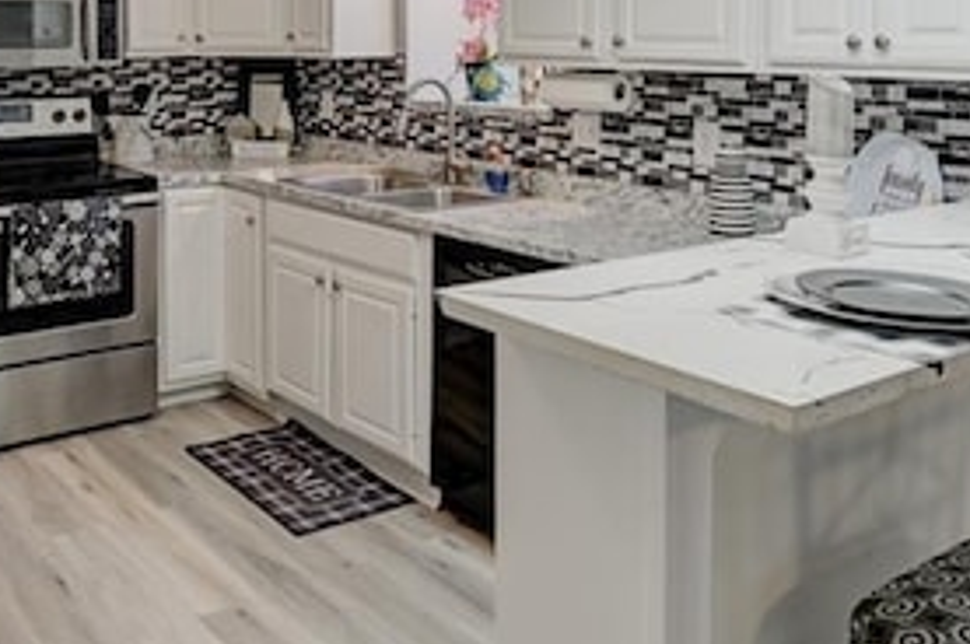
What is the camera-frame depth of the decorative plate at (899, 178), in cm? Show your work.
Opposite edges: (843, 188), (944, 188)
Physical span across the view ~ 23.7 cm
Apparent span = 944 - 843 = 101 px
Focal length ~ 1310 px
Distance = focal length * physical span / apparent span = 1310 * 23.7 / 101 = 307.4 cm
